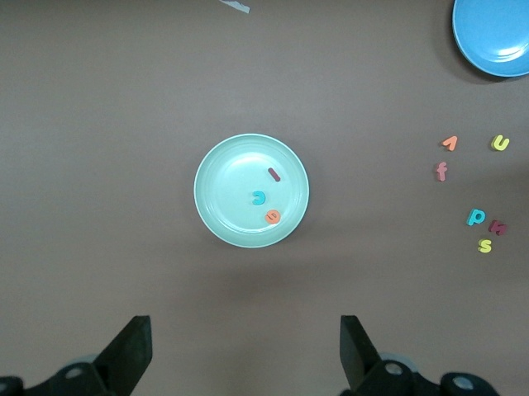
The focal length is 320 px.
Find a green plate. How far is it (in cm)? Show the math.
Pixel: (250, 176)
Opposite edges: (194, 190), (308, 190)
Size in the image = 308 - 194 = 114 px
Real size ≈ 19.6 cm
Distance = focal length * real size / size in the image = 320 * 19.6 / 114 = 55.0 cm
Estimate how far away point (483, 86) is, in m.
0.55
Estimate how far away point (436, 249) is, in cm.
58.8
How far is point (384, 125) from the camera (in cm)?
56.0
